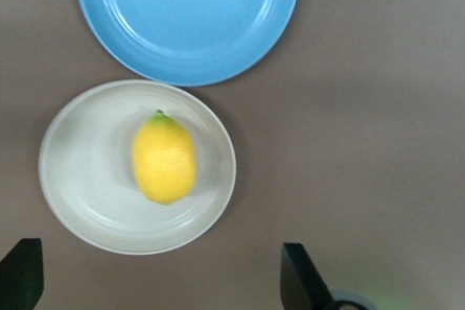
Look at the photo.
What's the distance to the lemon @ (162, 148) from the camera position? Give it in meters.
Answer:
About 0.367 meters from the camera.
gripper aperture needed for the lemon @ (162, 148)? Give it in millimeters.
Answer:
Maybe 58 millimeters.
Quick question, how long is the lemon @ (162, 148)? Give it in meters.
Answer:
My estimate is 0.084 meters.
